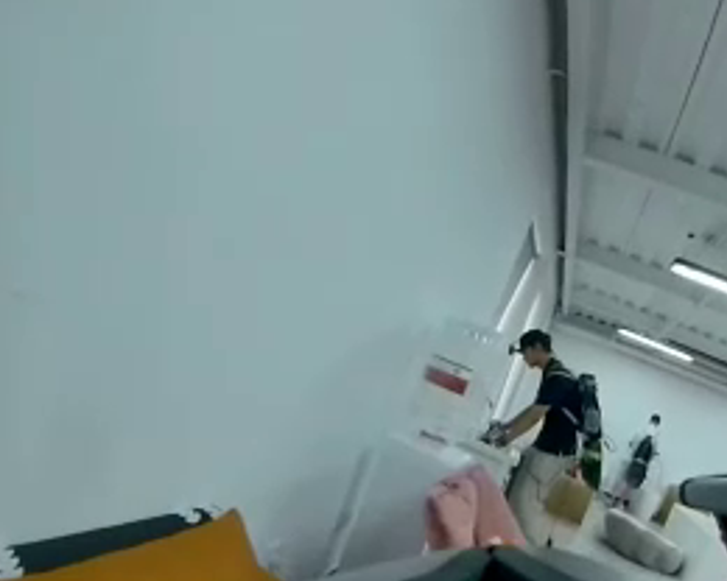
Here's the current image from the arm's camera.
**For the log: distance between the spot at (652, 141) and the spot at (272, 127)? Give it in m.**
2.45 m.

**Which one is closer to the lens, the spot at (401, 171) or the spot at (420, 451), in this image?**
The spot at (401, 171).

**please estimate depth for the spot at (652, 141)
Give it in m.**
2.17 m.

